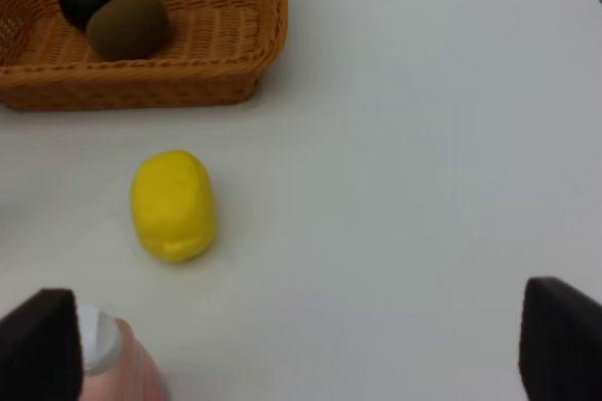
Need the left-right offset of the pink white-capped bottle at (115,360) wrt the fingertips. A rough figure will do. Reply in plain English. Approximately 8 centimeters to the left.
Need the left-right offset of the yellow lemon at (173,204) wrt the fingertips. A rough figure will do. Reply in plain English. Approximately 6 centimeters to the left.
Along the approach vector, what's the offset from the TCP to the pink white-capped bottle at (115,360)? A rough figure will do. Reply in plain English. 14 centimeters along the approach axis.
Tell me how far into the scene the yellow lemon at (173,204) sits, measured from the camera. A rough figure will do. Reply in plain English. Roughly 41 centimeters from the viewpoint.
